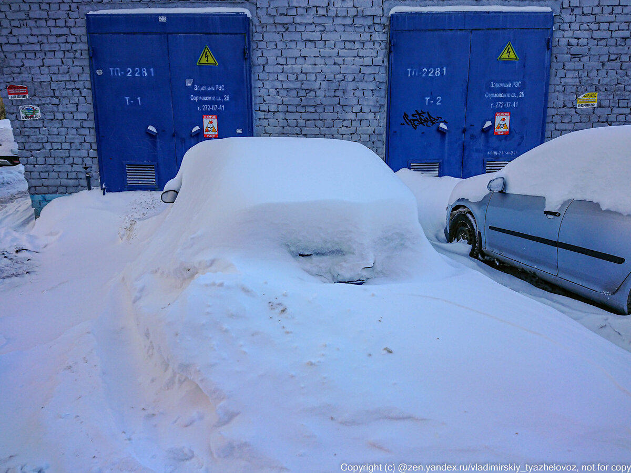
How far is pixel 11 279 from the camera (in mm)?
3566

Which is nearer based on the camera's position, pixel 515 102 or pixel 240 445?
pixel 240 445

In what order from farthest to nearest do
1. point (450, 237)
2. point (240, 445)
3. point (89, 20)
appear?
point (89, 20) > point (450, 237) > point (240, 445)

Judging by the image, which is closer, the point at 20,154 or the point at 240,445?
the point at 240,445

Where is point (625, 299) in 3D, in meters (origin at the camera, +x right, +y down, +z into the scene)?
(2.07, 0.42, 2.57)

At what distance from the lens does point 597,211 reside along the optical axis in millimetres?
2730

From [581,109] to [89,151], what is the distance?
27.5ft

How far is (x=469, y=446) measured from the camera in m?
1.40

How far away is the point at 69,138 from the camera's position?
21.0 ft

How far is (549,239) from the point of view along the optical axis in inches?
123

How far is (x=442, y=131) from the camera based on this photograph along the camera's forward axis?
21.6ft

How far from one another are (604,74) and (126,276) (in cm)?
779

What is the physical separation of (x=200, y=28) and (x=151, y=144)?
2027 mm

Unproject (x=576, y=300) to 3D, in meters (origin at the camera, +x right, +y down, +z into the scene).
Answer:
(2.09, 0.51, 3.08)

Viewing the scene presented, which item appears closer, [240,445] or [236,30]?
[240,445]

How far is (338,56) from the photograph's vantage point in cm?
633

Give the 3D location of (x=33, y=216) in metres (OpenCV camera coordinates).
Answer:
(-4.78, -0.33, 6.52)

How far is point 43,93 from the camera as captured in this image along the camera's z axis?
20.5 ft

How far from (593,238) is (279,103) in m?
5.07

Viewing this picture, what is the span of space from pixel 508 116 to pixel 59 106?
7.48 metres

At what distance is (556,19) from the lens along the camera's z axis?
6297 millimetres

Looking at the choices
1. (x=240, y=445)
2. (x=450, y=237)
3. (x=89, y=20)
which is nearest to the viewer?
(x=240, y=445)

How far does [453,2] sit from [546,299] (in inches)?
208
